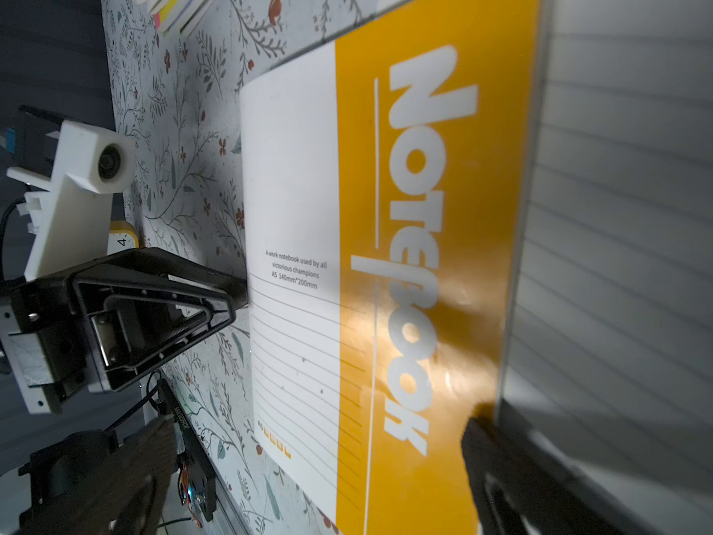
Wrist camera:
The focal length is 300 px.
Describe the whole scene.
A yellow and white notebook rests on a pale surface printed with leafy branches and small reddish flowers, next to lined paper. A black gripper-like device with a white camera mount is on the left, along with some cables and electronics. Dark, blurry gripper fingers show at the bottom edge of the view.
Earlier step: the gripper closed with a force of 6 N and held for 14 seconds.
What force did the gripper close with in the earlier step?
6 N
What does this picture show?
A yellow and white notebook lies on a floral-patterned surface, with lined paper on one side and a black and white robotic device on the other.
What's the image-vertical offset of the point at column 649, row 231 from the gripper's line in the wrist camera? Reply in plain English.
The up/down move of the end effector in its own frame that lines it up with the point at column 649, row 231 is 0.064 metres up.
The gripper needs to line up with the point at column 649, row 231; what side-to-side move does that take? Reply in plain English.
The lateral move that lines the hand up with the point at column 649, row 231 is 0.071 metres right.
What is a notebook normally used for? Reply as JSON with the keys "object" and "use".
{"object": "notebook", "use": "writing notes"}
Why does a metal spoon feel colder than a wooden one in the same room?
Metal conducts heat away from your hand faster than wood does.
